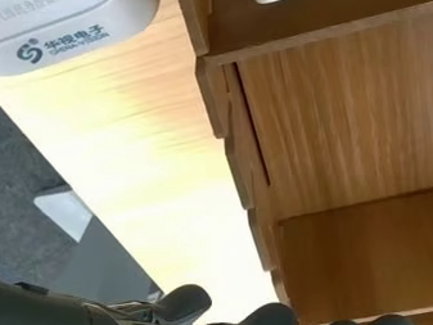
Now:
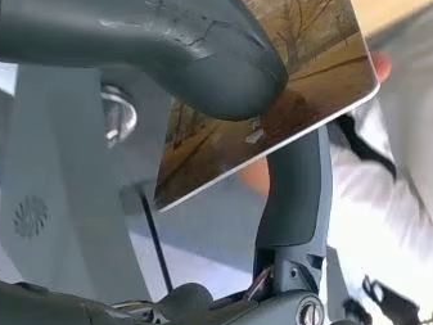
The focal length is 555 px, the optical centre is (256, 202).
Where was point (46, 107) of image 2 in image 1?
[97, 274]
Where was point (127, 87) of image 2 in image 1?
hidden
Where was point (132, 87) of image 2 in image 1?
hidden
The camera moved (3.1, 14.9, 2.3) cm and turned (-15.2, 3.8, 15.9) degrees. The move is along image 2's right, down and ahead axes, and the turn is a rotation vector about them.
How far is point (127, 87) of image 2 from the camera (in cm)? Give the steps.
In image 1: hidden, so can't triangulate
Depth ~ 165.8 cm
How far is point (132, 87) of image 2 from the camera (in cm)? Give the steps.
In image 1: hidden, so can't triangulate
Depth ~ 166.9 cm
